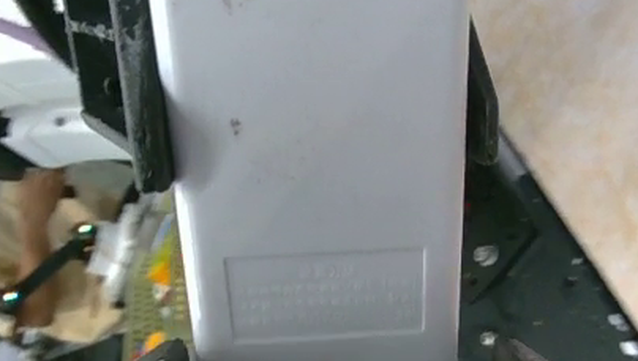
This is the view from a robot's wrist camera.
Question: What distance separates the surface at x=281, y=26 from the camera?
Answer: Close to 0.113 m.

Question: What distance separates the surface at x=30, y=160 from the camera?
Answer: Close to 0.505 m.

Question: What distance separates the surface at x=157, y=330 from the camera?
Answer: Close to 0.952 m.

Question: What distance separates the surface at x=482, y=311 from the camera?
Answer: Close to 0.422 m.

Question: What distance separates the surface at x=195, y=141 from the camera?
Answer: Close to 0.118 m.

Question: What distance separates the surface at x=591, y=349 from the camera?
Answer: Close to 0.342 m.

